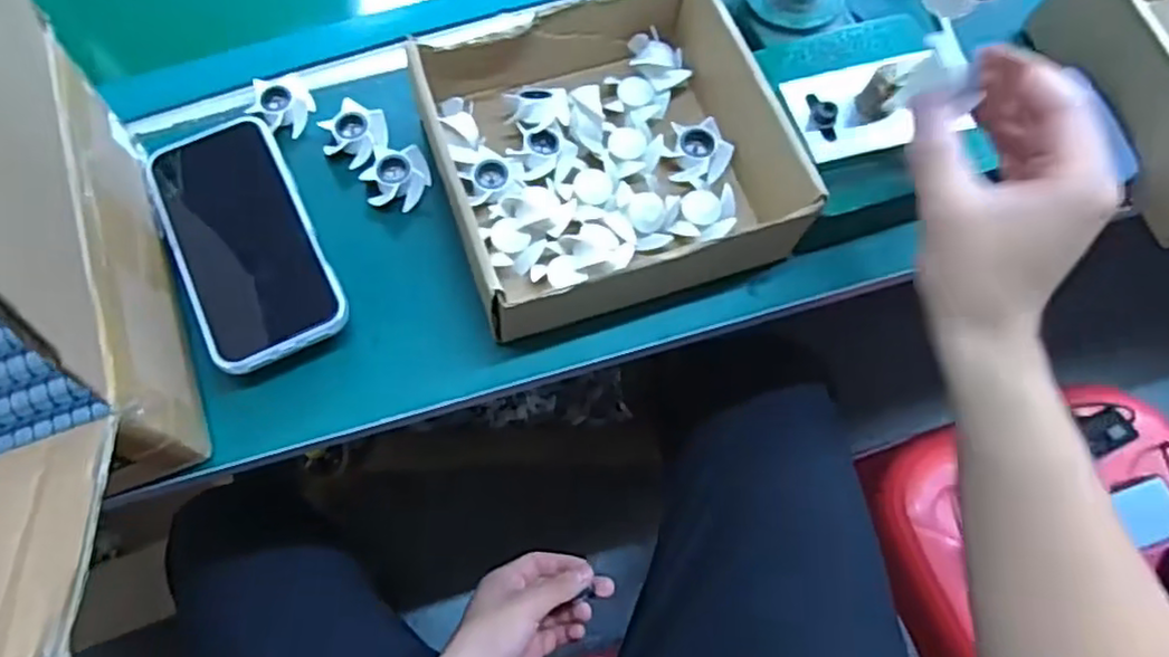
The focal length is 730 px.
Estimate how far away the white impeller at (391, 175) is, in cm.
48.7
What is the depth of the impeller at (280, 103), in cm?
51.0
